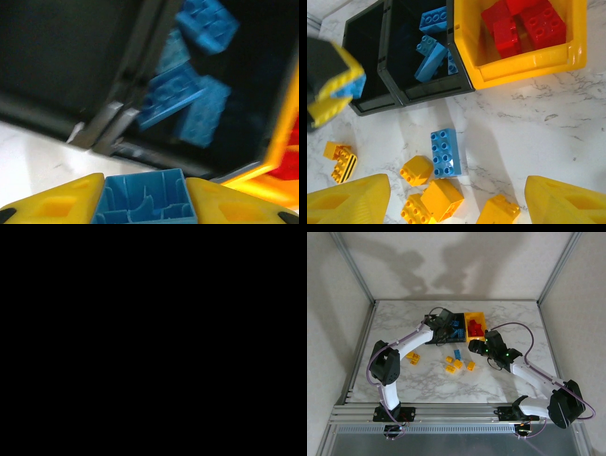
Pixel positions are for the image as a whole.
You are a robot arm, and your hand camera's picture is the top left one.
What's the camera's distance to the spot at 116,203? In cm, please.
8.8 cm.
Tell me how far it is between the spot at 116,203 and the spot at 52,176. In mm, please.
122 mm.
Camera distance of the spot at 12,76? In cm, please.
16.8 cm.
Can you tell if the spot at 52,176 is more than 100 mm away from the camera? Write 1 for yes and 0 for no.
1
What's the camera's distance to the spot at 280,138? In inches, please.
6.8 in.
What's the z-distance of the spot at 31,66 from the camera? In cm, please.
17.3 cm.
